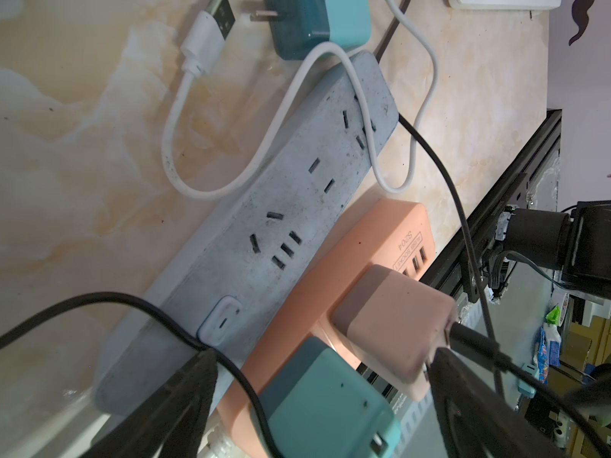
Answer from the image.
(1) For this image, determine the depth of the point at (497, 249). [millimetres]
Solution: about 301 millimetres
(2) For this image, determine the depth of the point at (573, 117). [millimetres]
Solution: about 452 millimetres
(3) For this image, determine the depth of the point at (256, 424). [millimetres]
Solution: about 98 millimetres
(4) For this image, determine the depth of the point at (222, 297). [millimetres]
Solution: about 97 millimetres
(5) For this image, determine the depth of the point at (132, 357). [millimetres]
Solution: about 83 millimetres
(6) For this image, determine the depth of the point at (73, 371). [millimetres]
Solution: about 97 millimetres
